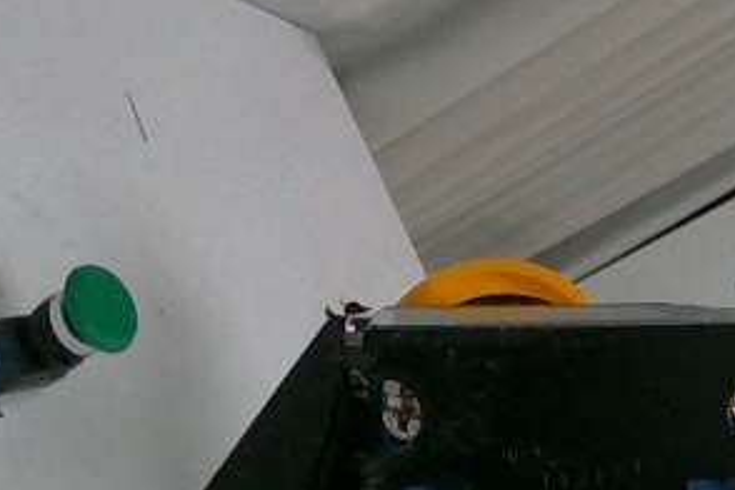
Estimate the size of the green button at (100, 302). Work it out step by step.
Actual size: about 3.3 cm
Endpoints: (100, 268), (100, 348)
Size in pixels = 348 - 268 = 80 px
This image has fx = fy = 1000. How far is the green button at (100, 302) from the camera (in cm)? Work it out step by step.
Depth = focal length * actual size / size in pixels = 1000 * 3.3 / 80 = 41.2 cm
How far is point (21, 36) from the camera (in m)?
0.579
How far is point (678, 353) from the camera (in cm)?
8.0
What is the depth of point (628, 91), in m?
1.334
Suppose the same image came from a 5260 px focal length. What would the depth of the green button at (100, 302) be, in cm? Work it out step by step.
Depth = focal length * actual size / size in pixels = 5260 * 3.3 / 80 = 217.0 cm
